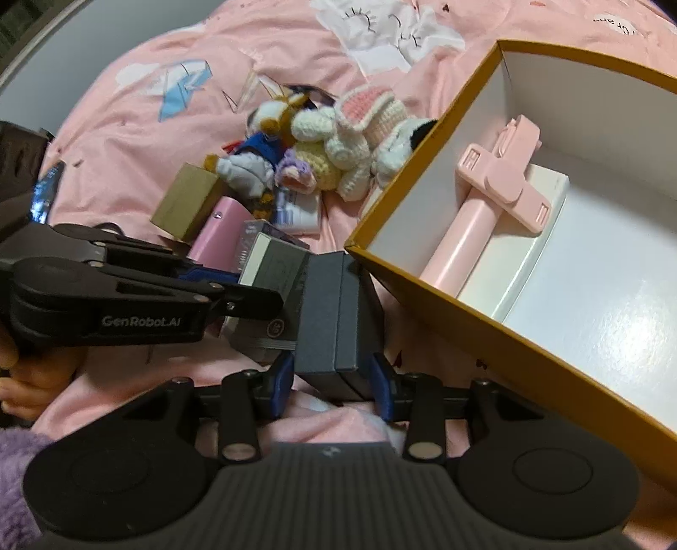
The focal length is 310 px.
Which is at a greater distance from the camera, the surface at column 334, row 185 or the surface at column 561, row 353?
The surface at column 334, row 185.
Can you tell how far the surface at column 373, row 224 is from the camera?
Around 17.0 centimetres.
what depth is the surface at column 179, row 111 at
Around 28.0 centimetres.
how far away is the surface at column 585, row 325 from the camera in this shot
Around 16.7 centimetres.
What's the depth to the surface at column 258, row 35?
Around 33.7 centimetres.
